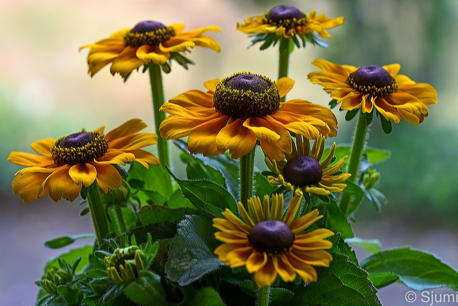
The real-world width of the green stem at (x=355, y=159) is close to 0.005 meters.
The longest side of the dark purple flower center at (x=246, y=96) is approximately 0.030 meters.
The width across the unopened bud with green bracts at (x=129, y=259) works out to 0.024 meters.
